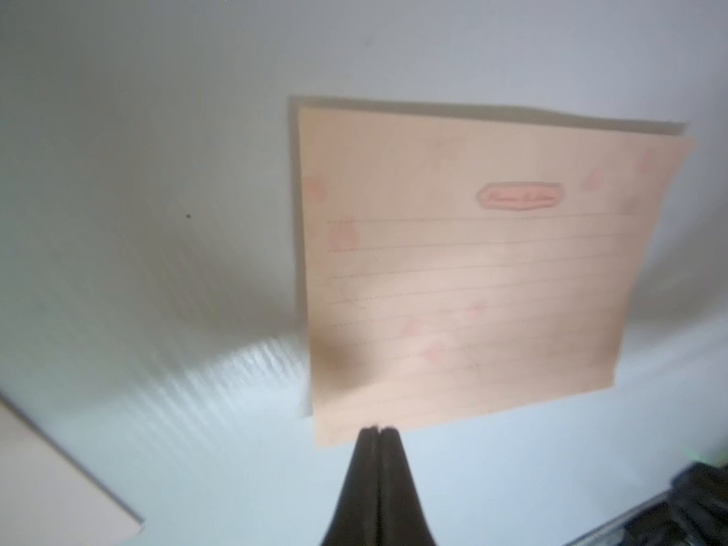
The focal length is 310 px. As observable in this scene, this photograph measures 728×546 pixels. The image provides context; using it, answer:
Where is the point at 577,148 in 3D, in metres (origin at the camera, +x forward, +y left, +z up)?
(0.097, -0.071, 0.039)

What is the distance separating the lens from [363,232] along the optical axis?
9.4cm

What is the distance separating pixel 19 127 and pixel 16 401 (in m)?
0.072

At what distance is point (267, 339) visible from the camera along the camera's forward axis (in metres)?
0.102

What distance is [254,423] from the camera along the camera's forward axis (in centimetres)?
11.5

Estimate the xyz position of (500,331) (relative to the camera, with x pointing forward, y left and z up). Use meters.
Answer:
(0.123, -0.056, -0.022)

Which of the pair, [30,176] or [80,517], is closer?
[30,176]

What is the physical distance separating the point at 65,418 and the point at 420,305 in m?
0.115

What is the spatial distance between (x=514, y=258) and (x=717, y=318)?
0.153 metres

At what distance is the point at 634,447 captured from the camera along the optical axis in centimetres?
19.7

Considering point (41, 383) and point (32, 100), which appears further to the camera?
point (41, 383)

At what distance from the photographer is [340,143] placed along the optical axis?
0.082m

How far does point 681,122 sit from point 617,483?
0.234 metres

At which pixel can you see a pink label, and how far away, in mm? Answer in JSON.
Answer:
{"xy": [520, 196], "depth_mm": 100}

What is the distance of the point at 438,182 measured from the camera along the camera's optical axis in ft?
0.301

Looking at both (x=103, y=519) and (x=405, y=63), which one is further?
(x=103, y=519)

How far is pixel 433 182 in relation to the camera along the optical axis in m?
0.091

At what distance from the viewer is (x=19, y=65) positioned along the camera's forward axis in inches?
2.50
